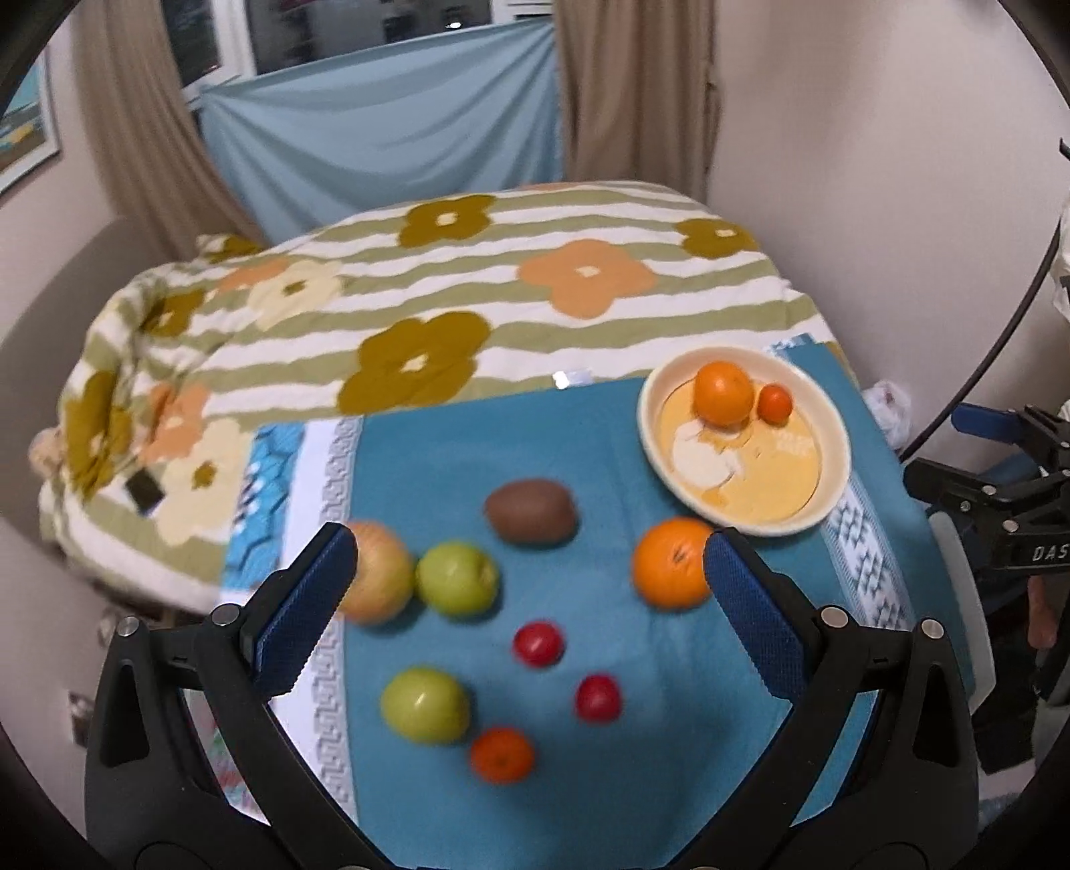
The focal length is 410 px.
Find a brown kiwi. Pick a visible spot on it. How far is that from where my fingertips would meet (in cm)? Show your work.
Where the fingertips would meet: at (531, 517), depth ≈ 13.1 cm
Brown kiwi: at (530, 510), depth ≈ 27.7 cm
Ahead = object depth - fingertip depth = 27.7 - 13.1 = 14.6 cm
Right of the fingertips ≈ -0.1 cm
Down from the fingertips ≈ 3.5 cm
Straight-line distance = √(ahead² + right² + down²) = √(14.6² + (-0.1)² + 3.5²) = 15.0 cm
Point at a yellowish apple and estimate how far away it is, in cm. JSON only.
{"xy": [382, 581], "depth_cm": 22.6}
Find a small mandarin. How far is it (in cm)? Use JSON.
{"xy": [774, 403], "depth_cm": 32.6}
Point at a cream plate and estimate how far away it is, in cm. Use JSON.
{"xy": [836, 462], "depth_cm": 28.6}
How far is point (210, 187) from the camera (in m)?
0.978
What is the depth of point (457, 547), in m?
0.250
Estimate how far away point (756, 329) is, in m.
0.691
